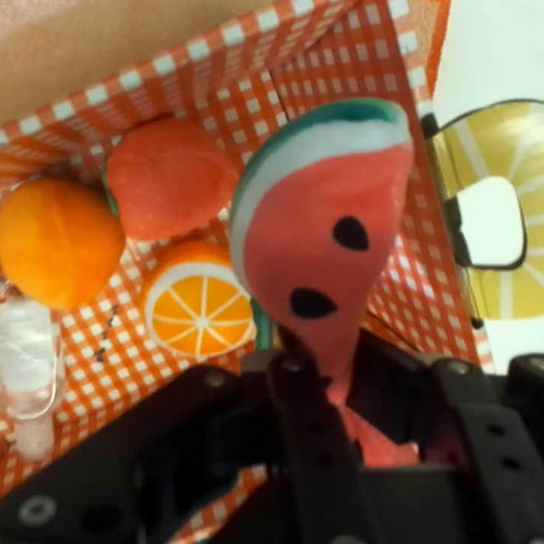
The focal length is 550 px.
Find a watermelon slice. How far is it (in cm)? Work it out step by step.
Pixel: (323, 227)
Edge pixels: (232, 210), (387, 260)
Apparent span = √((387 - 232)² + (260 - 210)²) = 163 px
True span ≈ 4.0 cm
Distance from the camera = focal length × true span / apparent span = 550 × 4.0 / 163 = 13.5 cm
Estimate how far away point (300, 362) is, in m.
0.13
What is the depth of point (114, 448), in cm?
9.9
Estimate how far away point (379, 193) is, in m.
0.13
